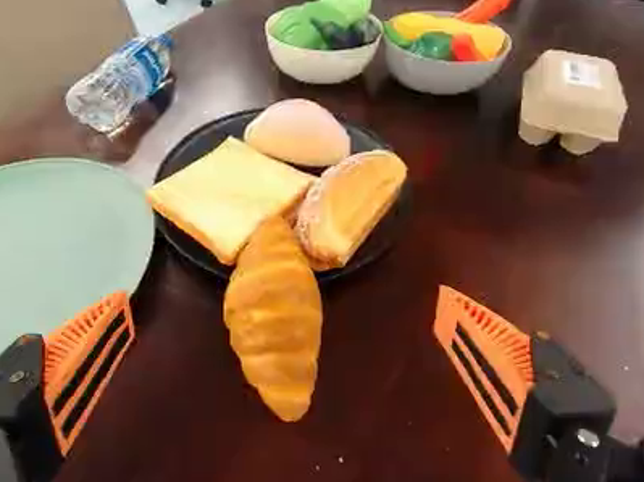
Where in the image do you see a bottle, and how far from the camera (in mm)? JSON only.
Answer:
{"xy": [118, 86], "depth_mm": 429}

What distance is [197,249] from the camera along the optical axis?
32.4cm

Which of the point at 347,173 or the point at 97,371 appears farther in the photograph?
the point at 347,173

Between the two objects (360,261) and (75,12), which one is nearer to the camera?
(360,261)

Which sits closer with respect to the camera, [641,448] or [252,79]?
[641,448]

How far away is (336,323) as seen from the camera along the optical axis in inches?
12.17

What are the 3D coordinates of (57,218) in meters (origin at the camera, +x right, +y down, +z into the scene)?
(-0.254, -0.021, 0.346)

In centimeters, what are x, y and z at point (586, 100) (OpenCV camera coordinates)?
(27.8, -15.0, 42.4)

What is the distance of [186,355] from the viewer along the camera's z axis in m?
0.28

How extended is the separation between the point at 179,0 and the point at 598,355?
298.6 cm

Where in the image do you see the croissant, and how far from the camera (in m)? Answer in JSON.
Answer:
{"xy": [276, 337], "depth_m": 0.249}

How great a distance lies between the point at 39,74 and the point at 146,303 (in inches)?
28.26

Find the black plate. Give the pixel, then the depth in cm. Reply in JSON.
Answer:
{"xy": [376, 244], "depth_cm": 34.8}

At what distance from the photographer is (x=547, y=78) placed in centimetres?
45.2

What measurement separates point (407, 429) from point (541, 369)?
0.16 m

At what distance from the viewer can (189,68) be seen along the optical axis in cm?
55.5

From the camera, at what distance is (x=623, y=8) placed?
0.77 m

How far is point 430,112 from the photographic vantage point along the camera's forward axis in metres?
0.51

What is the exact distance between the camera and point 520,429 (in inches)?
5.06

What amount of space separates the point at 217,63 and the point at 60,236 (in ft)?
1.21
